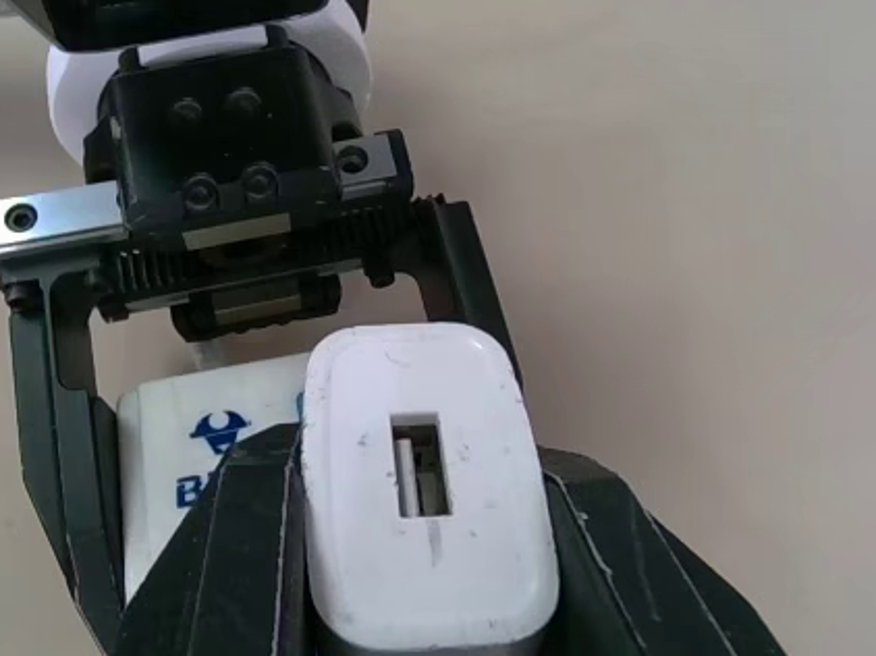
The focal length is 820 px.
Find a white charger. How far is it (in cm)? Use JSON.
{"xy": [428, 526], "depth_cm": 7.5}
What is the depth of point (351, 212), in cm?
15.6
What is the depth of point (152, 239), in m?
0.139
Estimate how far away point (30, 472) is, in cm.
13.7
